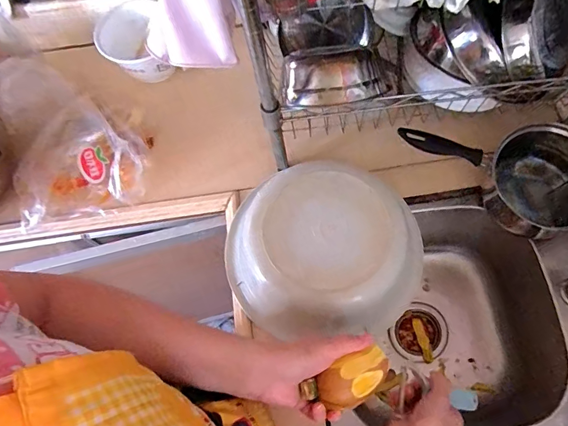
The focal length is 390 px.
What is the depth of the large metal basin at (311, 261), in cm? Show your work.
Endpoints: (224, 253), (424, 252)
Physical span ≈ 27.1 cm
Span in pixels = √((424 - 224)² + (253 - 252)²) = 200 px
Depth = focal length × physical span / span in pixels = 390 × 27.1 / 200 = 52.8 cm
